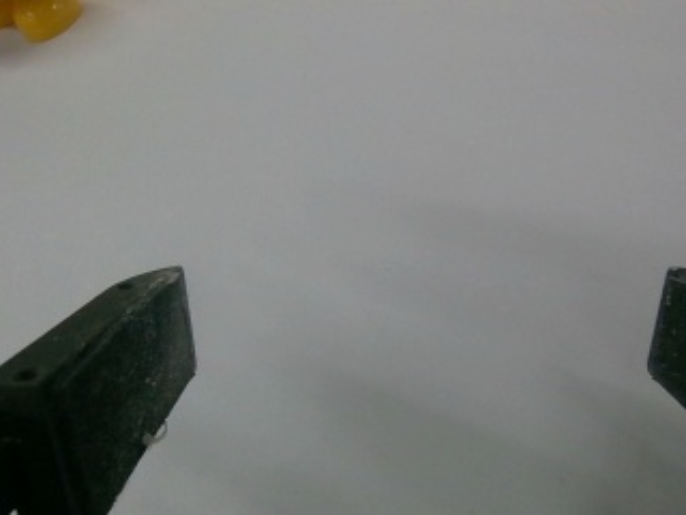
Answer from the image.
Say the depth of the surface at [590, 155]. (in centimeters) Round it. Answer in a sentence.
The surface at [590, 155] is at a depth of 15 centimeters.
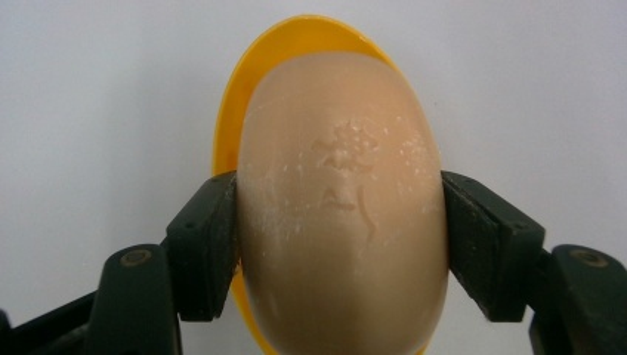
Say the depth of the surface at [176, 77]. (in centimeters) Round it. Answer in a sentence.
The surface at [176, 77] is at a depth of 16 centimeters.
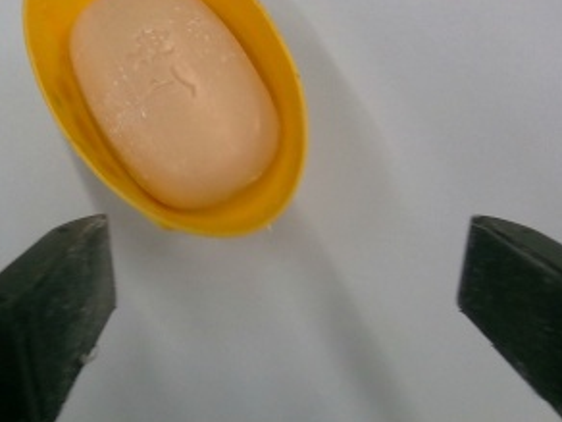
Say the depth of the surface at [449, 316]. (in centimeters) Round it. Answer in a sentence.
The surface at [449, 316] is at a depth of 17 centimeters.
